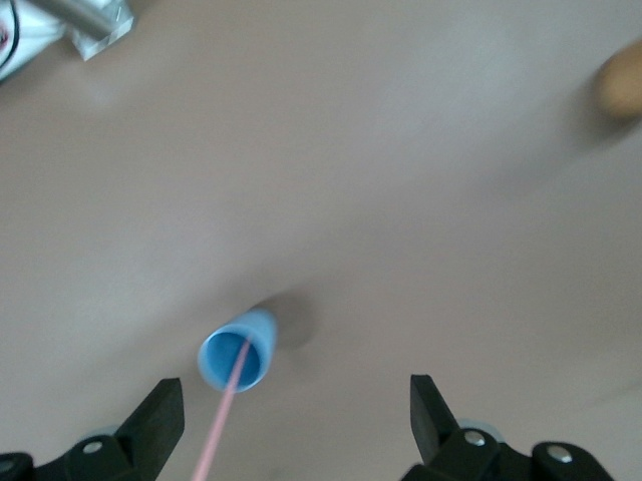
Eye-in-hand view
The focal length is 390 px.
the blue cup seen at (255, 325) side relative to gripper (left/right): left
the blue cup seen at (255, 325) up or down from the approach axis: down
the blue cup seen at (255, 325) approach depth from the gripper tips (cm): 31.5
